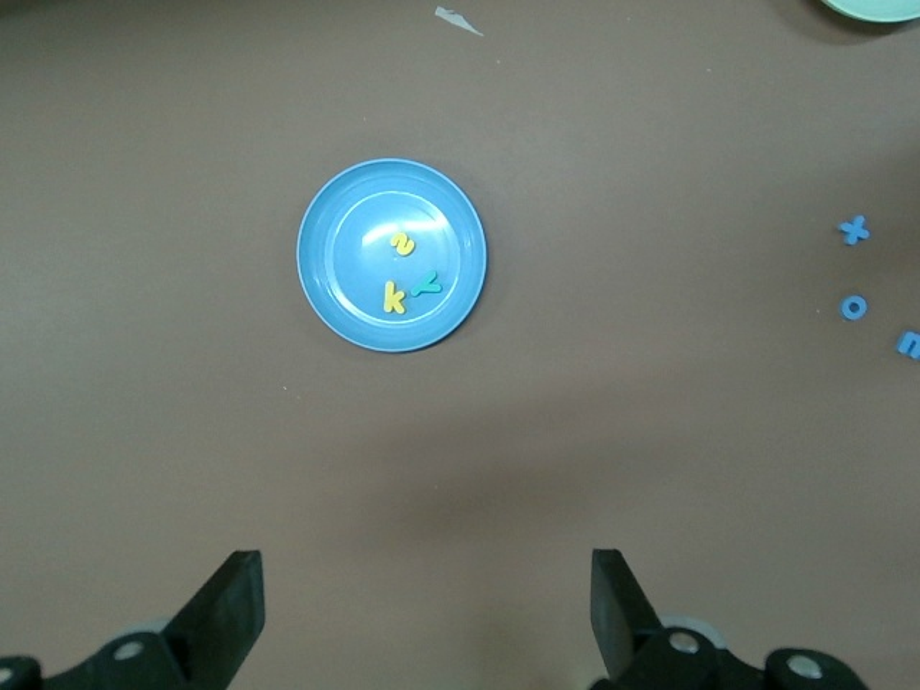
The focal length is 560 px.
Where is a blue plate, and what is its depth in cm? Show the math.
Location: (391, 240)
Edges: (392, 160), (392, 351)
Size in the image = 351 - 160 = 191 px
Physical size ≈ 19.7 cm
Depth = focal length · physical size / size in the image = 560 · 19.7 / 191 = 57.8 cm
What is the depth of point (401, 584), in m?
0.643
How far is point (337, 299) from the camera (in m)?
0.594
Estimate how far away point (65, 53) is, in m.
0.583
